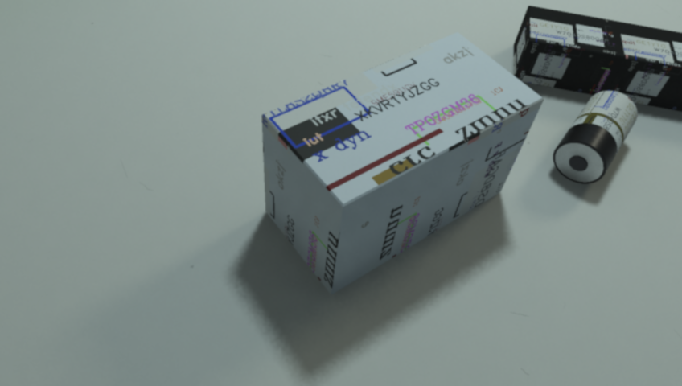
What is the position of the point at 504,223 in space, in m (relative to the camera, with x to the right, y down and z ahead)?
(0.098, 0.019, 0.348)

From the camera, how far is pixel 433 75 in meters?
0.306

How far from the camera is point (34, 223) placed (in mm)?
323

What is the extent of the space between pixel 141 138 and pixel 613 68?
0.326 m

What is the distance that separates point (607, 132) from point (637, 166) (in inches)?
1.90

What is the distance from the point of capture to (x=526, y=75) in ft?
1.402

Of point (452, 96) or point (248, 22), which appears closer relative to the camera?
point (452, 96)

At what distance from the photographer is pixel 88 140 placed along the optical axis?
36.4cm

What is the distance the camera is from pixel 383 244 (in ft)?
1.000

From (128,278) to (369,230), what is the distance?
0.131 meters

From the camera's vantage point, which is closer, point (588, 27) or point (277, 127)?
point (277, 127)

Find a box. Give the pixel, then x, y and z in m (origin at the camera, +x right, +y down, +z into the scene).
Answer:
(392, 155), at (0.024, -0.017, 0.268)

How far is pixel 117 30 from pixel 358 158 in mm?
266

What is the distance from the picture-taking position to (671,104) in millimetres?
422

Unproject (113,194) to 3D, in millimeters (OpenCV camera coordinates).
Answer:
(-133, 1, 340)

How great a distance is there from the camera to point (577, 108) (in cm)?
41.9

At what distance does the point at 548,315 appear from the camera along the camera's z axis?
12.27 inches

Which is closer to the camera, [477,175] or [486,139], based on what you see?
[486,139]
